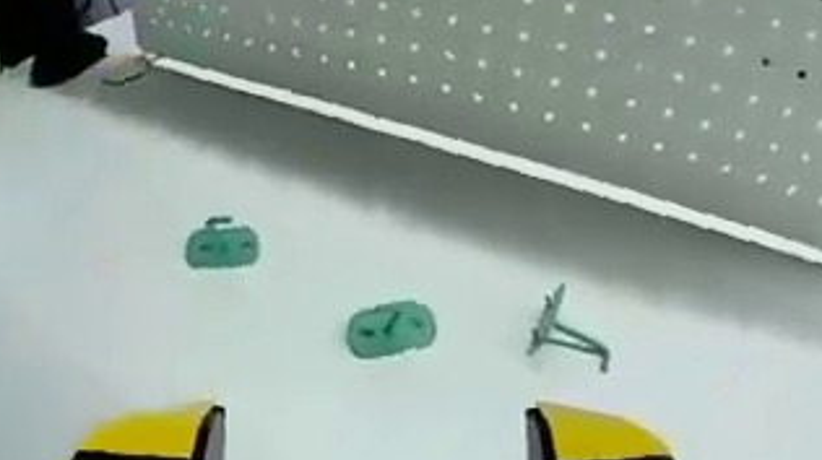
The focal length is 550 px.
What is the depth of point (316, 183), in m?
0.378
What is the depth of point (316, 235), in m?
0.335
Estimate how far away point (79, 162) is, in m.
0.400
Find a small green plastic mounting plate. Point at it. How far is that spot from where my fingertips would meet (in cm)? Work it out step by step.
Where the fingertips would meet: at (411, 377), depth ≈ 12.8 cm
Small green plastic mounting plate: at (388, 331), depth ≈ 26.4 cm
Ahead = object depth - fingertip depth = 26.4 - 12.8 = 13.6 cm
Right of the fingertips ≈ 0.0 cm
Down from the fingertips ≈ 3.4 cm
Total distance = √(ahead² + right² + down²) = √(13.6² + 0.0² + 3.4²) = 14.0 cm
